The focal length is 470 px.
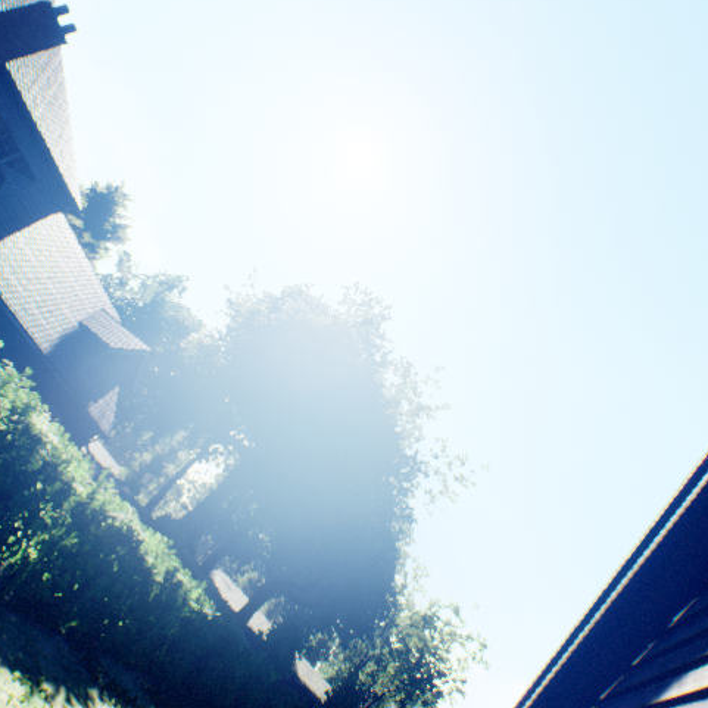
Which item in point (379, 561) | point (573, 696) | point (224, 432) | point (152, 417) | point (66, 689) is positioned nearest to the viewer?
point (573, 696)

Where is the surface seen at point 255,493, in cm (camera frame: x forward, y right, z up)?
(5791, -1222, -1639)

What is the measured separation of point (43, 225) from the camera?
17664 millimetres

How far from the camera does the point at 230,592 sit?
215 feet

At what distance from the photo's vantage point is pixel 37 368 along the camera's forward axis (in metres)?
17.0

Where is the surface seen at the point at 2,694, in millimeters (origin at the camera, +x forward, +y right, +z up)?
(6116, -4475, -4241)

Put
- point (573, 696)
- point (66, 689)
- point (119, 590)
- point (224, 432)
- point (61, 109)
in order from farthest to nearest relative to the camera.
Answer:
point (224, 432), point (61, 109), point (119, 590), point (66, 689), point (573, 696)

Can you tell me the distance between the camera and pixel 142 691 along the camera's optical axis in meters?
12.1

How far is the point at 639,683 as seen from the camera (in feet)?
18.0

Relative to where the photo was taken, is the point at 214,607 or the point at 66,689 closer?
the point at 66,689

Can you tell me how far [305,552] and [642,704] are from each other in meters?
54.8

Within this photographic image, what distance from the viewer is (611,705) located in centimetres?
594

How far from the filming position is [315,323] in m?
42.0

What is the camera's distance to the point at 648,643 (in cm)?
577

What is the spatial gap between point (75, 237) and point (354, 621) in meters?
52.3

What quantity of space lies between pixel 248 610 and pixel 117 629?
5088 cm

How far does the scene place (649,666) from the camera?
544 cm

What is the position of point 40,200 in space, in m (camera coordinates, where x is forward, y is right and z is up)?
(14.13, -10.19, 4.99)

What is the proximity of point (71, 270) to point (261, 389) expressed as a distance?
102 ft

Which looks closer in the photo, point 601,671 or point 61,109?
point 601,671

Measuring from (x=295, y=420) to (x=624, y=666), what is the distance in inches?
1581

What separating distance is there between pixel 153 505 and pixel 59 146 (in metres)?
36.1

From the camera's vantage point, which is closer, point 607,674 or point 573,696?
point 607,674
